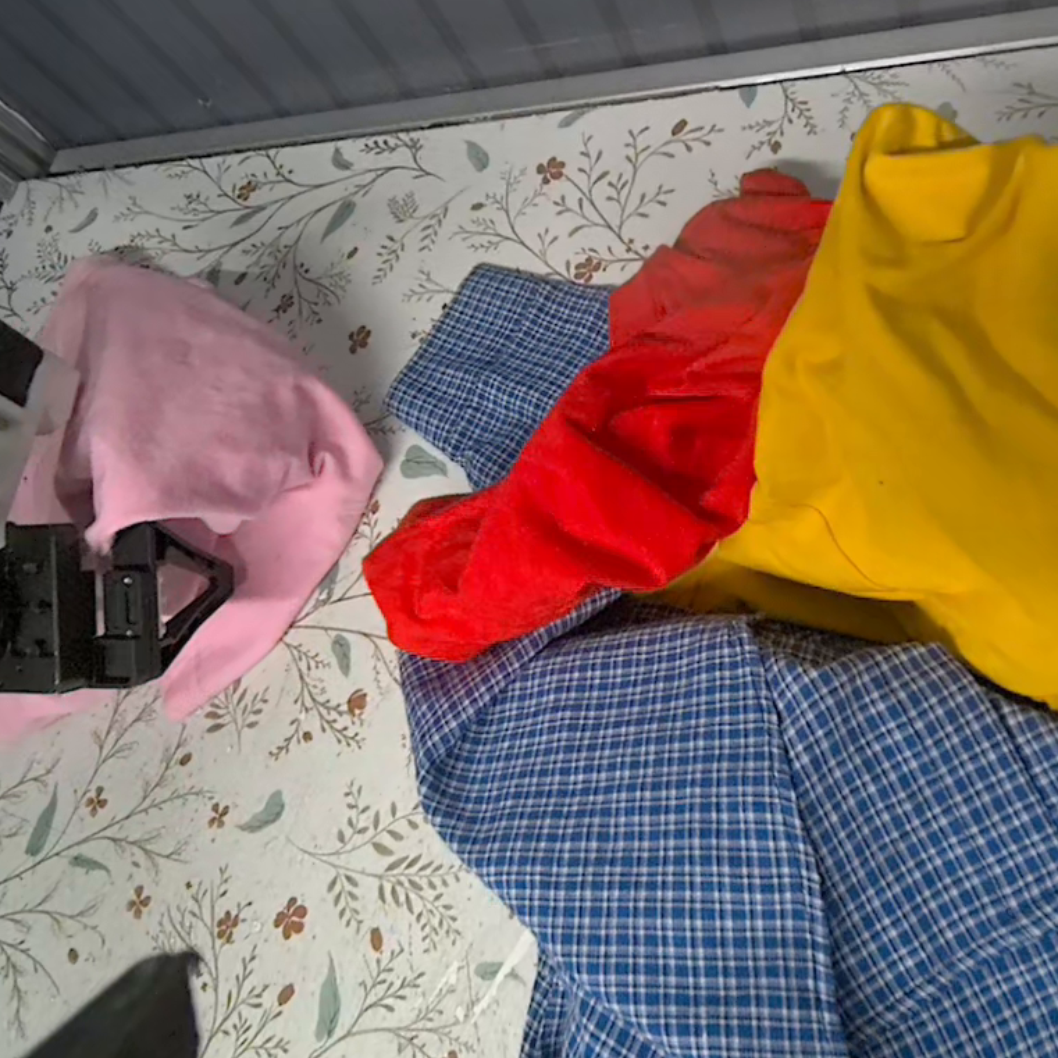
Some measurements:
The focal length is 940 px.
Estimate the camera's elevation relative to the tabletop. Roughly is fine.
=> roughly 384 mm
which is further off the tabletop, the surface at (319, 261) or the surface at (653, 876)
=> the surface at (653, 876)
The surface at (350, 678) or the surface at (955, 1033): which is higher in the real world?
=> the surface at (955, 1033)
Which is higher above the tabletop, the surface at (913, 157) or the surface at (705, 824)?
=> the surface at (913, 157)
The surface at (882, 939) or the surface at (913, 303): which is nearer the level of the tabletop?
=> the surface at (882, 939)
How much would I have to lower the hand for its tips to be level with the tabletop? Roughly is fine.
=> roughly 284 mm
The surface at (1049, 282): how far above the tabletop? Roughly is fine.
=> roughly 145 mm
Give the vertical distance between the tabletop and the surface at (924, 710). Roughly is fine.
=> roughly 92 mm
